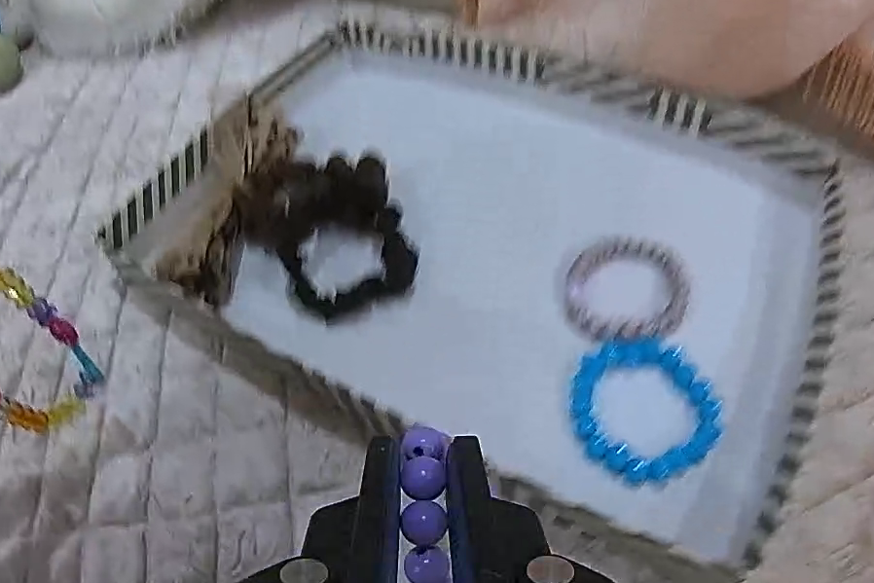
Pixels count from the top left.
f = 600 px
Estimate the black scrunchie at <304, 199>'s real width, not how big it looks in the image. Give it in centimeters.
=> Approximately 6.1 centimeters.
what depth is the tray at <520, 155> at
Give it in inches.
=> I'd say 12.7 inches.
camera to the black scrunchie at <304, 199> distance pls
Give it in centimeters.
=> 29.4 centimeters or so.
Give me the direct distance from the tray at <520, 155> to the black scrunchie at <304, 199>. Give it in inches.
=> Around 4.8 inches.
